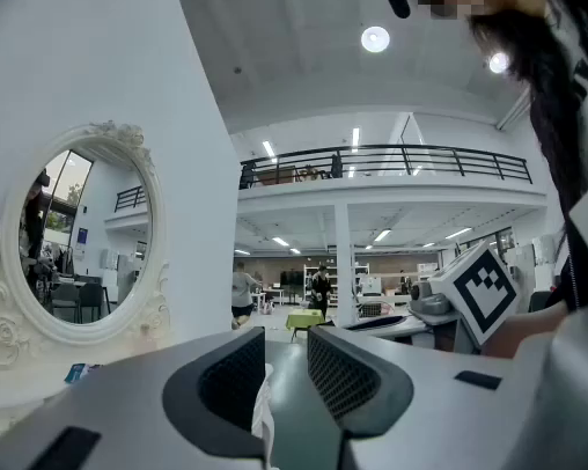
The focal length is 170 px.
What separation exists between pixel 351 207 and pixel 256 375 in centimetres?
325.9

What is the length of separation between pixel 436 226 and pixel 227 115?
622.2 centimetres

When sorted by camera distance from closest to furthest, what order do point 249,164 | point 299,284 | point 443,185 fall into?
point 443,185 → point 249,164 → point 299,284

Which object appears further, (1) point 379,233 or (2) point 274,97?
(1) point 379,233

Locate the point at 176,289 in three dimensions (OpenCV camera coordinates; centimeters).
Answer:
(-50.6, 23.6, 64.8)

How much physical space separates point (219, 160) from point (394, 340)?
4.029 ft

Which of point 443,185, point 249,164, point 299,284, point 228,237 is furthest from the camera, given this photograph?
point 299,284

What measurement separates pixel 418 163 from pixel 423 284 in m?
4.174

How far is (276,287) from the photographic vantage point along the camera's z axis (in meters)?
6.126

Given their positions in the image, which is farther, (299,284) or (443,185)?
(299,284)

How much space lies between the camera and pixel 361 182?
112.66 inches

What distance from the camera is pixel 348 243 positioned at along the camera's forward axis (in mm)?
2706

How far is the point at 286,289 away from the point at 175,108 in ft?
19.840

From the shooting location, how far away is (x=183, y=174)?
0.715 meters

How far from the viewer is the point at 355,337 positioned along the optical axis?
3.26 inches

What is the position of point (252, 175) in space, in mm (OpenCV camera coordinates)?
(-910, -1333, 3731)

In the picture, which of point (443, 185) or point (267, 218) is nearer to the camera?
point (443, 185)

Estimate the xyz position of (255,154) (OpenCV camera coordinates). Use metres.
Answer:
(-1.285, -2.698, 5.482)

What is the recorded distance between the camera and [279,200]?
324.4 centimetres

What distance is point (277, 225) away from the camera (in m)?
4.289

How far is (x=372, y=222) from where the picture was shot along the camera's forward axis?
3.993 metres

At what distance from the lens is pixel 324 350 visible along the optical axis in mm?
84

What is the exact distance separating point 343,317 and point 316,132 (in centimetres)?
476.7
